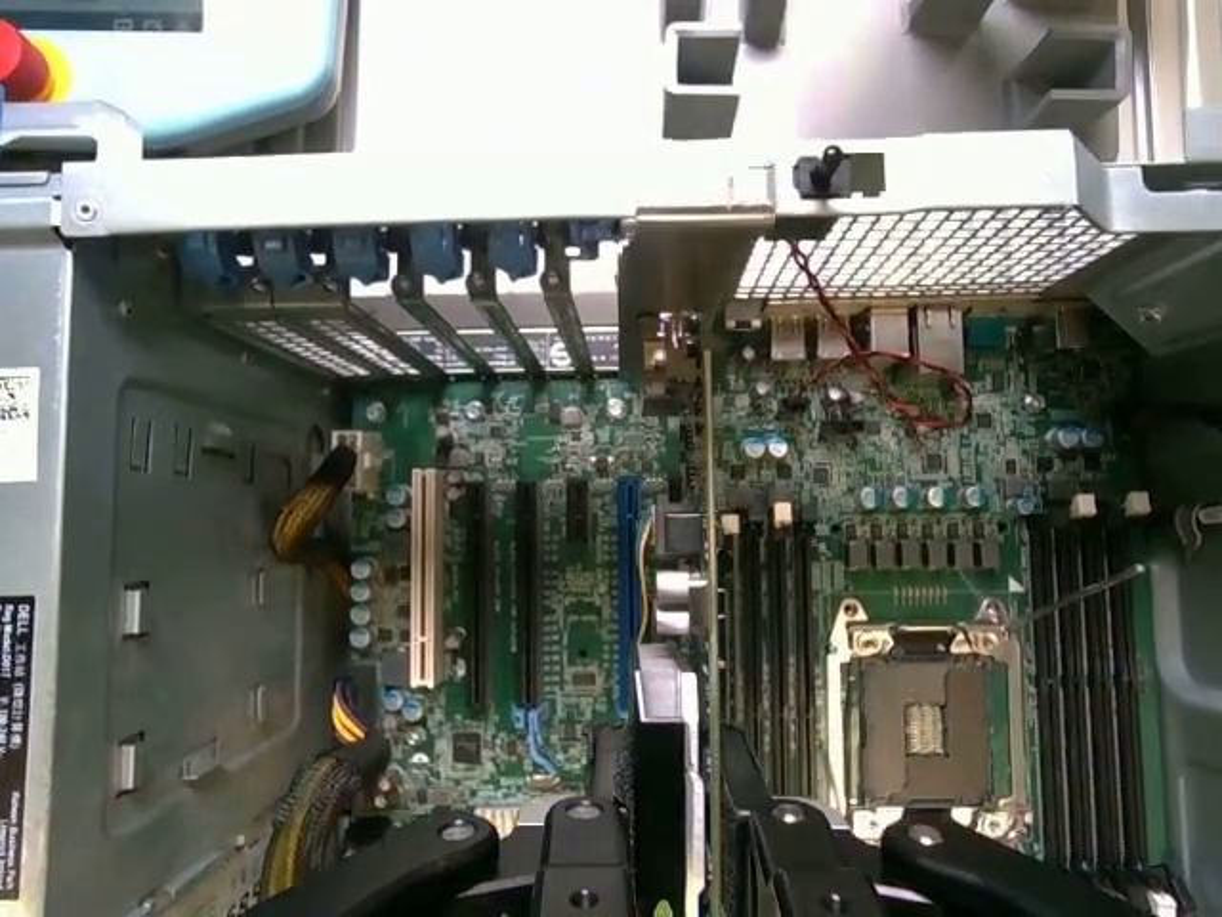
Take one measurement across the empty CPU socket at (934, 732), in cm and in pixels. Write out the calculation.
True size ≈ 5.0 cm
Opposite edges: (861, 734), (987, 731)
Size in pixels = √((987 - 861)² + (734 - 731)²) = 126 px
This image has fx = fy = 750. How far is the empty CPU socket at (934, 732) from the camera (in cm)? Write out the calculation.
Distance = focal length × true size / size in pixels = 750 × 5.0 / 126 = 29.8 cm
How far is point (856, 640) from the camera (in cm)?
29.8
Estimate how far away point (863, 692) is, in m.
0.297
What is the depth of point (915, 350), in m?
0.281
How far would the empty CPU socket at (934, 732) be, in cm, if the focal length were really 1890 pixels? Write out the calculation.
Distance = focal length × true size / size in pixels = 1890 × 5.0 / 126 = 75.0 cm
